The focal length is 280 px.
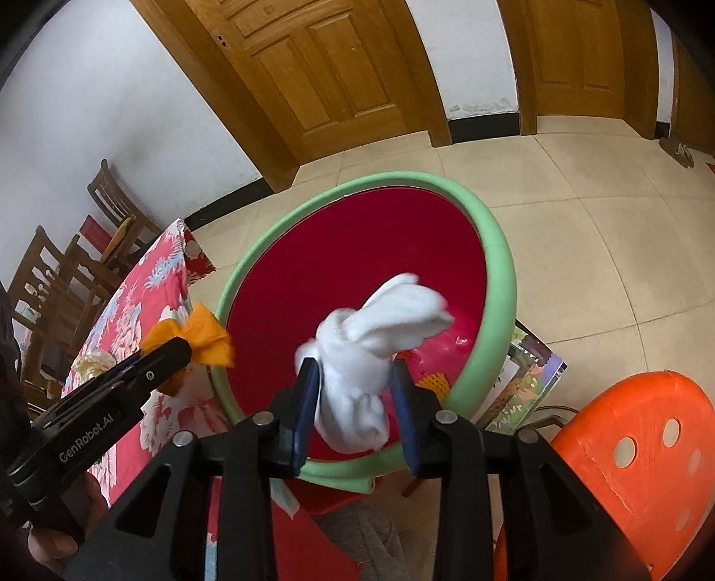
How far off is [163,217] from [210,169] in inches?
25.97

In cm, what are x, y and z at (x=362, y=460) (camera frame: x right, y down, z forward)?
(0.4, 8.4, 12.3)

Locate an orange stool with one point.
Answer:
[635,456]

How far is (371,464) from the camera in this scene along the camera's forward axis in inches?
4.74

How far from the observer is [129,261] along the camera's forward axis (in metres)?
1.31

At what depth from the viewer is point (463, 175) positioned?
0.95m

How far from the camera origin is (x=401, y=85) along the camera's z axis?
1023mm

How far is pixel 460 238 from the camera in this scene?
0.684ft

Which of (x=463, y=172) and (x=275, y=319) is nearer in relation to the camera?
(x=275, y=319)

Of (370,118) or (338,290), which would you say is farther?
(370,118)

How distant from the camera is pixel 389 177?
21.7cm

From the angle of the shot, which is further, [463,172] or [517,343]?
[463,172]

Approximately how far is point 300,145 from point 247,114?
1.222ft

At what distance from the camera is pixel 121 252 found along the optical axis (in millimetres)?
1235

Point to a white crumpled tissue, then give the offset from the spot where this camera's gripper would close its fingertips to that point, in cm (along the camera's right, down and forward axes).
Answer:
(371, 340), offset (0.5, -2.0, -2.6)

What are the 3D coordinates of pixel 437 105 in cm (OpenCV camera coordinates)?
(34.7, -80.8, 92.4)

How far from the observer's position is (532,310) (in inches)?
24.11

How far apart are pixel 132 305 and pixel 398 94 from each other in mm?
1372

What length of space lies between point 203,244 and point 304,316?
153.8 cm
